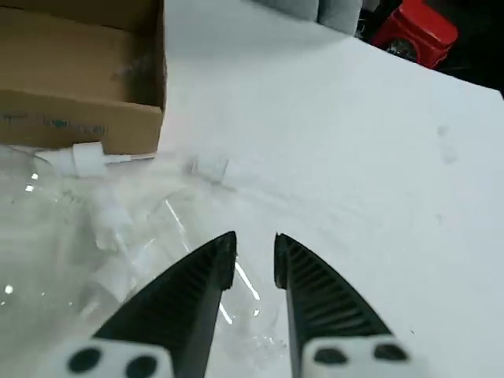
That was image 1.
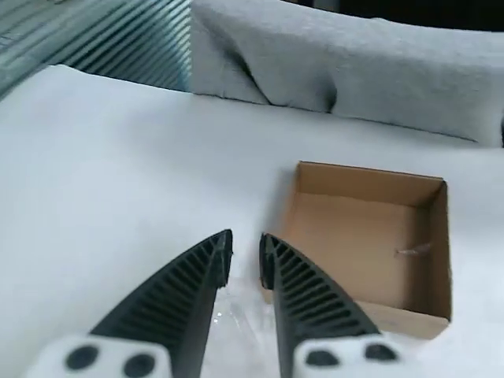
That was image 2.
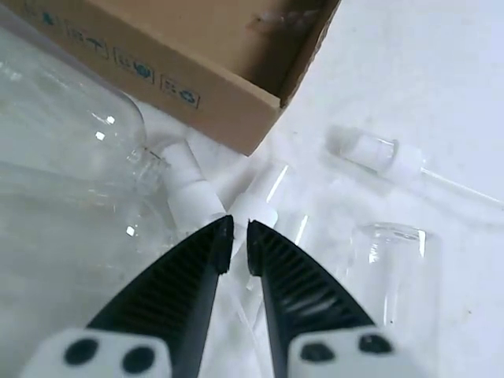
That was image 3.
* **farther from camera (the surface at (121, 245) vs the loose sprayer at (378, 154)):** The loose sprayer at (378, 154).
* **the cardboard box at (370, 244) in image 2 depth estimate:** 374 millimeters.
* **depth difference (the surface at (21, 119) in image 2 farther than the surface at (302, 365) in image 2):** 514 millimeters.
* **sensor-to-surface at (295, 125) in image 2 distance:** 498 millimeters.
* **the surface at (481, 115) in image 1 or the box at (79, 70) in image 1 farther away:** The surface at (481, 115) in image 1.
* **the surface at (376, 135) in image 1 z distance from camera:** 340 millimeters.
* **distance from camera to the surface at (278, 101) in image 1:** 319 millimeters.
